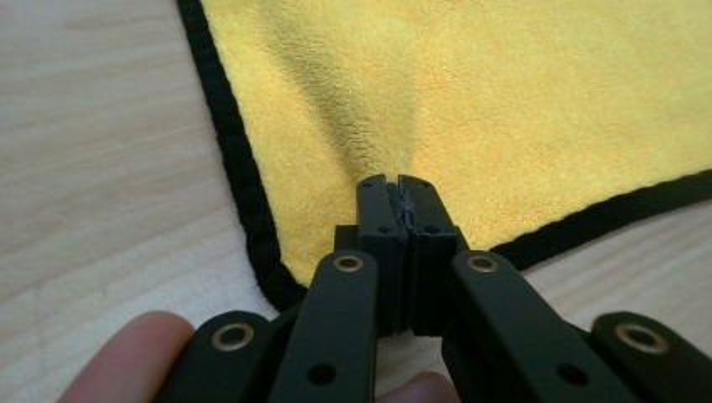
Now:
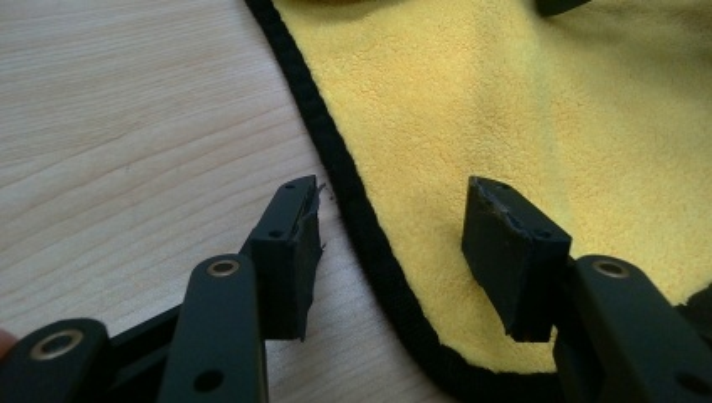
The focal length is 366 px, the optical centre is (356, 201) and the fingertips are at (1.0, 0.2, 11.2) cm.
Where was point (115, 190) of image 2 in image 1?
[19, 323]
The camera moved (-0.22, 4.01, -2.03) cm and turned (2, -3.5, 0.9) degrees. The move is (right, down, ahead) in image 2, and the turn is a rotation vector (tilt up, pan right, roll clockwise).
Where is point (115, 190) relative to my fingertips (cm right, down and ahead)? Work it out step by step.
Match in image 1: (19, 323)
Lens distortion: small
With the camera's turn undone = (19, 323) rotated by (-2, 3.5, -0.9) degrees = (56, 336)
Parallax in y = 336 - 190 = 146 px
Pixels from centre = 336 - 201 = 135 px
Depth = (focal length * move down - pixels from centre * move ahead) / parallax = (366 * 4.01 - 135 * (-2.03)) / 146 = (1467.66 - (-274.05)) / 146 = 1741.71 / 146 = 11.9 cm
Right of the camera = (x - centre x) * depth / focal length = (115 - 356) * 11.9 / 366 = -7.8 cm
Down from the camera = (y - centre y) * depth / focal length = (190 - 201) * 11.9 / 366 = -0.4 cm
From the fingertips = (right, down, depth) - fingertips = (-7.8, -0.4, 11.9) - (1.0, 0.2, 11.2) = (-8.8, -0.6, 0.7) cm
Is that point where the fingertips would close? no
